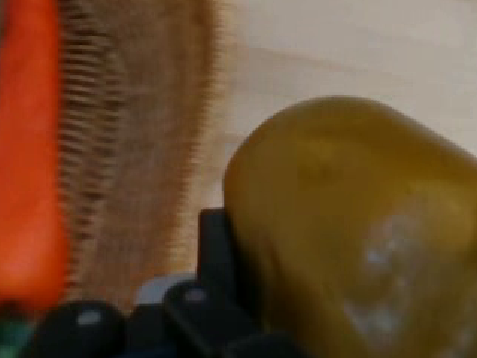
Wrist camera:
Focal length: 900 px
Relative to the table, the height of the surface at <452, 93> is zero centimetres.
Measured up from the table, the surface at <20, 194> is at four centimetres.
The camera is thirty-seven centimetres above the table.
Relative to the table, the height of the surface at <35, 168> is four centimetres.
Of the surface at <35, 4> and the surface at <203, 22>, the surface at <35, 4> is lower.
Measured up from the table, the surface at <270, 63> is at zero centimetres.
